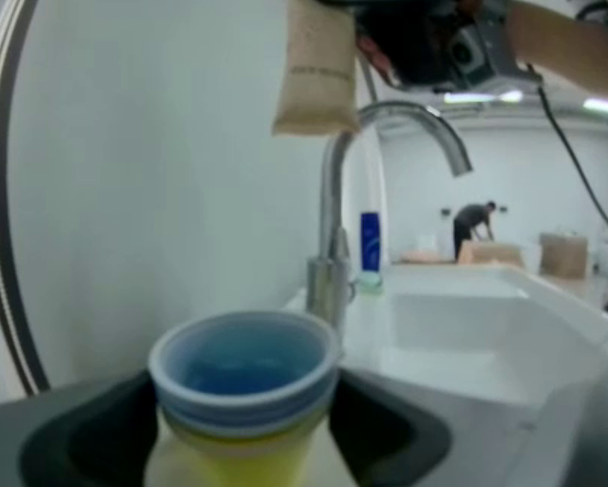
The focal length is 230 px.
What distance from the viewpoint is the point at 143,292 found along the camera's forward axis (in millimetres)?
229

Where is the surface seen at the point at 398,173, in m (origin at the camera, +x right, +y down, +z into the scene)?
(1.744, -1.264, 4.201)

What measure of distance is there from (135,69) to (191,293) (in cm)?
34.3

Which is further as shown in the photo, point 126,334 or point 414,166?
point 414,166

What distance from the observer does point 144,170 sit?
240 millimetres

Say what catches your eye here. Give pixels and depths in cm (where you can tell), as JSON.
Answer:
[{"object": "sachet", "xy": [314, 46]}, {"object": "chrome faucet", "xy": [332, 213], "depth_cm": 23.4}]

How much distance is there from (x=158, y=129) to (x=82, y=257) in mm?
205

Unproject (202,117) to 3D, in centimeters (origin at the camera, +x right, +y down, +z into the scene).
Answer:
(-16.6, -22.6, 34.7)

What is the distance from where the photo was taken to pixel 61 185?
14.3 centimetres

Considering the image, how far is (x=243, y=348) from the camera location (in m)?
0.112

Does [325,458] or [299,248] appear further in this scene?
[299,248]

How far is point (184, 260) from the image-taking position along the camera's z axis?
29.6 centimetres

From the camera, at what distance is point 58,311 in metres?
0.132

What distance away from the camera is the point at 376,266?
2.027 feet

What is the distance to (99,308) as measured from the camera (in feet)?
0.569

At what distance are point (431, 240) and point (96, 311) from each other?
468.4 centimetres

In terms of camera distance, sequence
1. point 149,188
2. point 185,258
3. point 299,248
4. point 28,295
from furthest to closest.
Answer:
point 299,248
point 185,258
point 149,188
point 28,295
